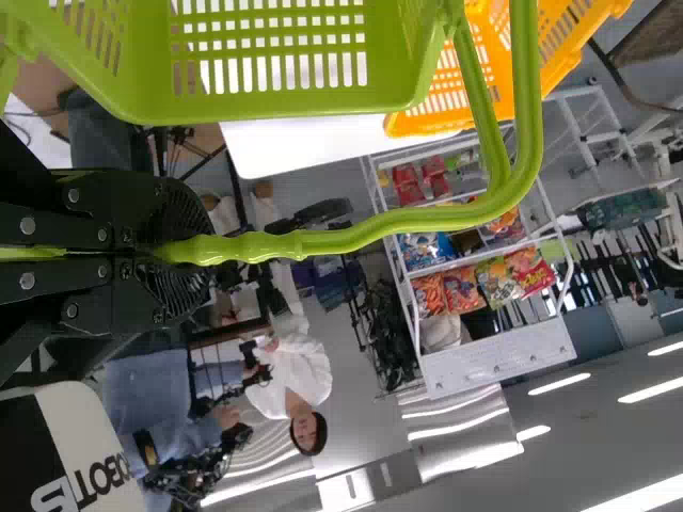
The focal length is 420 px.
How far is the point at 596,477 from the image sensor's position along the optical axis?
3.568m

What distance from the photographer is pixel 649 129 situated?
3.280 meters

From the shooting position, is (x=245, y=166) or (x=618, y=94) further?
(x=618, y=94)

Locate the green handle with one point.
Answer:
[375,229]

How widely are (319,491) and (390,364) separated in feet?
4.380

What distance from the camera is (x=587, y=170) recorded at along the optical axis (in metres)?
4.010

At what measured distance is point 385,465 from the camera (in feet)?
12.396

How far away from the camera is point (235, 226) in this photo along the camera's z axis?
8.222 ft

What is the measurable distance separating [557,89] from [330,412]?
319.4 cm

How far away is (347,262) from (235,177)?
1.919 meters

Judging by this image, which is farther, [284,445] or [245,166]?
[284,445]

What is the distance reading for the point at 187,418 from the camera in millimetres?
1223

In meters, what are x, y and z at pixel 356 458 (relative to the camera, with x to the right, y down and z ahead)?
(0.150, 1.894, 3.828)

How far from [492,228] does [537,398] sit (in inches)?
247.91

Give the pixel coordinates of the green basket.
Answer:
(267, 101)

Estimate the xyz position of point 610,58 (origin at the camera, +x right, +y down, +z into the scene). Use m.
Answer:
(1.013, -0.728, 1.554)

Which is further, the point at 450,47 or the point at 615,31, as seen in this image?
the point at 615,31

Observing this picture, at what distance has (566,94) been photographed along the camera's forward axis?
2411 millimetres

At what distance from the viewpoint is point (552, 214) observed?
179.7 cm
